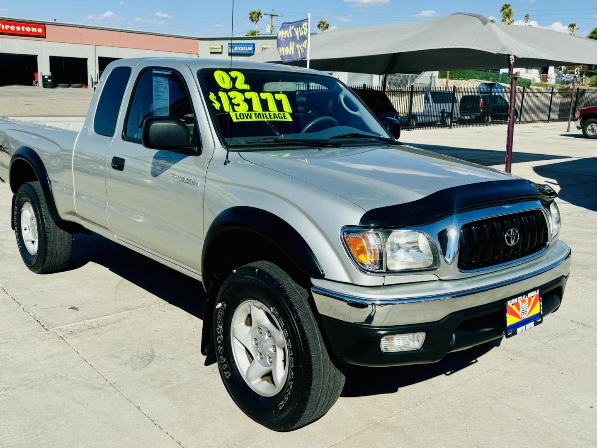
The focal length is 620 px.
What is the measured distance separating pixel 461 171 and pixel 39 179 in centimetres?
357

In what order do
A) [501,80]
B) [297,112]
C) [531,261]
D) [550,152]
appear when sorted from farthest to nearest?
[501,80], [550,152], [297,112], [531,261]

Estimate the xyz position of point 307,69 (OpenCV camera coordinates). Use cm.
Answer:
(7, -120, 480)

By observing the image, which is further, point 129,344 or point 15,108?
point 15,108

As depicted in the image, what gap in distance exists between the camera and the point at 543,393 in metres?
3.59

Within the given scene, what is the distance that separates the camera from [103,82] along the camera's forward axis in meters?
4.75

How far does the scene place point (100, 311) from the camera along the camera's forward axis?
4698 millimetres

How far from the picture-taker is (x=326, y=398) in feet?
9.61

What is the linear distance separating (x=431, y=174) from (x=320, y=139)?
3.13ft

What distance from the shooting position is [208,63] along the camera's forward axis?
13.4 ft

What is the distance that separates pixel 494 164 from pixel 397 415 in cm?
1167

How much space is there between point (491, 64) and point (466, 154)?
2.65 m

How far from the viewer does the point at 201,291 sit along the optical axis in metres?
5.22

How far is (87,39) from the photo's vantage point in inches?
2175

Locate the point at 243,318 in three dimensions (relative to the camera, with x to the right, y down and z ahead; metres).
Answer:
(-0.29, 0.50, 3.26)

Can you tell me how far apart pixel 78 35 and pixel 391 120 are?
56.2 metres

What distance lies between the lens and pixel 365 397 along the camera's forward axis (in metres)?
3.52

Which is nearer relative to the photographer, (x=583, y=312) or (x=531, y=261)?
(x=531, y=261)

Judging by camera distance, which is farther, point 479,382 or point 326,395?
point 479,382

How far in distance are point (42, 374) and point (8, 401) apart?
0.34m

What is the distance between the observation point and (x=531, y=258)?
10.8 ft

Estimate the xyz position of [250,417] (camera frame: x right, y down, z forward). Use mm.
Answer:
(-252, 1010, 3226)

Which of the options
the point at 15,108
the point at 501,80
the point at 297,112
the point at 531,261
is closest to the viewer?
the point at 531,261
